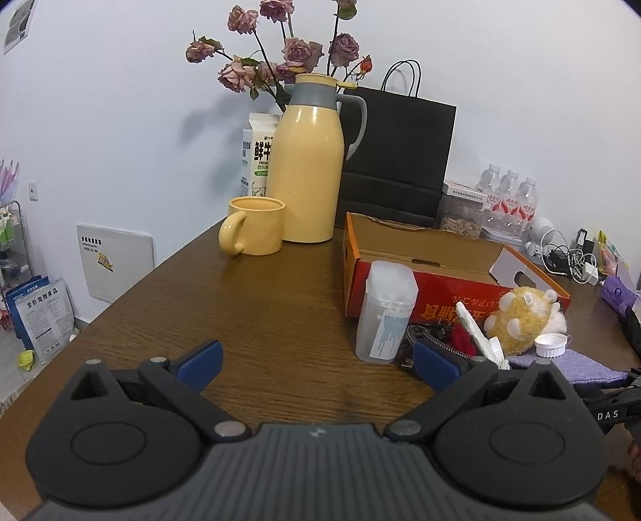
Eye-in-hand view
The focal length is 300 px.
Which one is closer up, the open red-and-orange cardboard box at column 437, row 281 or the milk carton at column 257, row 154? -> The open red-and-orange cardboard box
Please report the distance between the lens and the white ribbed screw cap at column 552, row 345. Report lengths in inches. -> Approx. 9.6 in
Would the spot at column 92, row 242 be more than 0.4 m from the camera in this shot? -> Yes
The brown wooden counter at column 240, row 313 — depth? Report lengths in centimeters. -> Approx. 33.2 cm
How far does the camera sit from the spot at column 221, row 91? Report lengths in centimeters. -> Approx. 68.7 cm
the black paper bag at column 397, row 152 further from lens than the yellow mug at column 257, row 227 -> Yes
